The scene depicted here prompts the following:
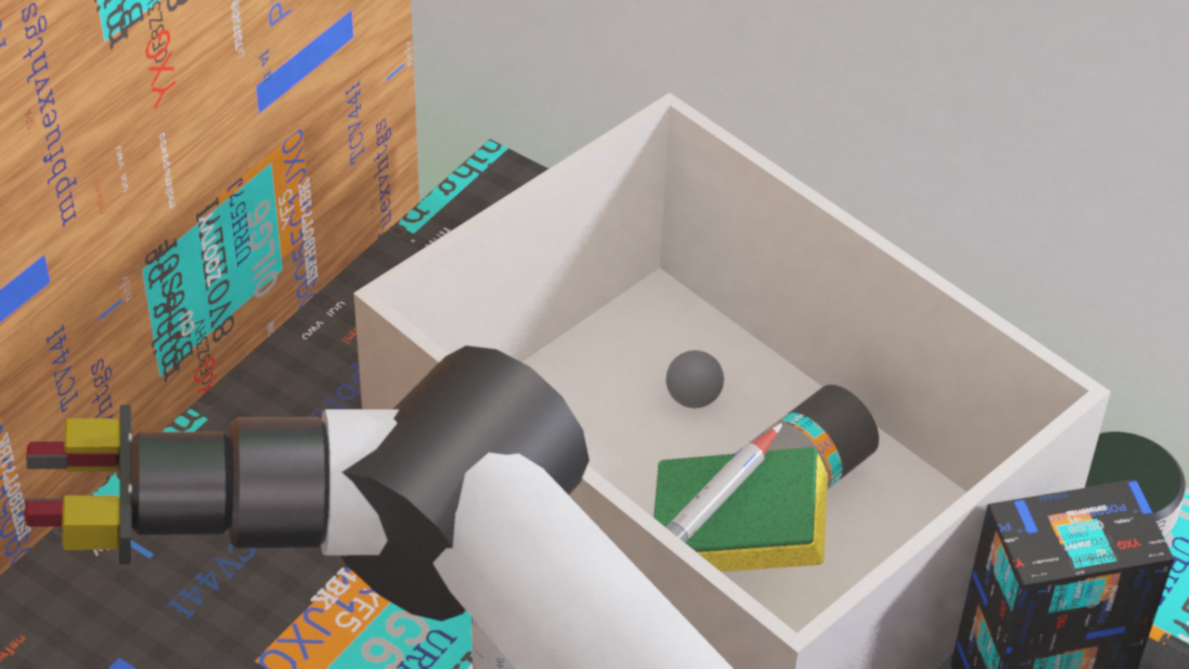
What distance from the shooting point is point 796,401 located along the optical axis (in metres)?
1.73

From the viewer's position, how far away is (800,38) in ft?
10.47

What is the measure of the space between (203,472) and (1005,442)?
2.043 feet

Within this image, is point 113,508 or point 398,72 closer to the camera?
point 113,508

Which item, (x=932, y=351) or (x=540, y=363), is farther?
(x=540, y=363)

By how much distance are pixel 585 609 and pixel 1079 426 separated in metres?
0.50

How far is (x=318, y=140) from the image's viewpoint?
6.134ft

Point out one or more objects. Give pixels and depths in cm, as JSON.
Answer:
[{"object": "box", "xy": [1064, 582], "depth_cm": 141.2}, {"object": "ball", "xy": [695, 379], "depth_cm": 169.0}]

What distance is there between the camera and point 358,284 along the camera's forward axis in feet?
5.92

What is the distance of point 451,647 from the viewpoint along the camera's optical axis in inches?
61.90

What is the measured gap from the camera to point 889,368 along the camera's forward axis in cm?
166.4

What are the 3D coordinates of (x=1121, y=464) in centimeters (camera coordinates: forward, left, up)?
(165.1, -37.1, -9.1)

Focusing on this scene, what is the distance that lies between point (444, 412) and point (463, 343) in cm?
44.0

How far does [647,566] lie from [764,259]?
33.8 cm

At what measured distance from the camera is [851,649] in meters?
1.43

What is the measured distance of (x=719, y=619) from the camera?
141.8cm

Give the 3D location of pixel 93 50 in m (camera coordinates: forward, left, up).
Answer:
(1.578, 0.337, 0.191)

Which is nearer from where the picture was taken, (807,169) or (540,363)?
(540,363)
